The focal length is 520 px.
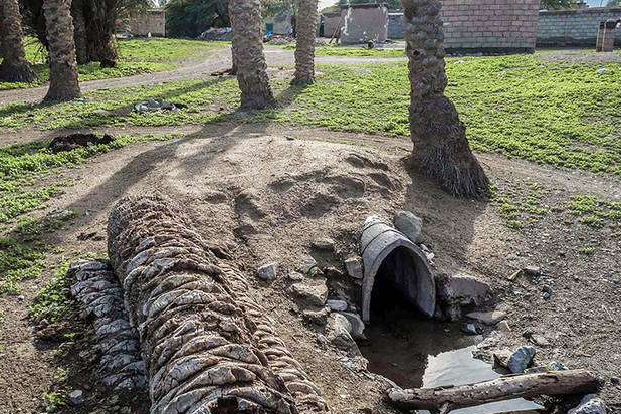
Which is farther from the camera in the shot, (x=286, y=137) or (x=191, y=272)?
(x=286, y=137)

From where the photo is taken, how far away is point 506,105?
12610 mm

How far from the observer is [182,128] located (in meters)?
10.6

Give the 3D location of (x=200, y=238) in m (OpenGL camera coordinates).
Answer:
(-0.98, -0.28, -4.56)

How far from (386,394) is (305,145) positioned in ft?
15.5

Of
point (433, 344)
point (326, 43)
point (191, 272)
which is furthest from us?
point (326, 43)

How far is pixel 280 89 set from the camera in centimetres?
1493

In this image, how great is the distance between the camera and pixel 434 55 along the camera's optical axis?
862 centimetres

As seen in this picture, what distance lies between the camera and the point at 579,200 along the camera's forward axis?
8.03 m

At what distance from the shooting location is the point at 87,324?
4.33 meters

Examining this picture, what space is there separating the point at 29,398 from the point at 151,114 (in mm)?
8768

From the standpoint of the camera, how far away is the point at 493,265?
6.67 metres

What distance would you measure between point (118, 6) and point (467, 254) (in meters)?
17.7

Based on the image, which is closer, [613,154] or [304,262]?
[304,262]

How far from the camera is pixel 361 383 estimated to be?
441cm

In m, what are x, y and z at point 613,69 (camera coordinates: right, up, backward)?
(7.77, 3.52, -13.93)

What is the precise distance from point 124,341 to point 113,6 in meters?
18.5

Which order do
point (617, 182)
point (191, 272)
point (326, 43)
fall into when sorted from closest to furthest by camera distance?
point (191, 272) → point (617, 182) → point (326, 43)

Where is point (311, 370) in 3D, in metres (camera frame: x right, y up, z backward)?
(0.00, -1.37, -4.32)

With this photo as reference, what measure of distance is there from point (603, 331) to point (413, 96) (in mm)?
4756

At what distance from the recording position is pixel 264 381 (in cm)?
284

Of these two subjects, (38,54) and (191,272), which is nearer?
(191,272)

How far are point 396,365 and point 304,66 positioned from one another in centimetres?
1173
